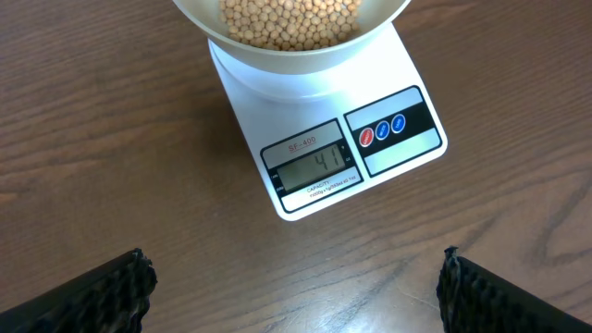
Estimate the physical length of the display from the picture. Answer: 5.1 cm
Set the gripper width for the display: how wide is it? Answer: 1.9 cm
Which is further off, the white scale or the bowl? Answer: The white scale
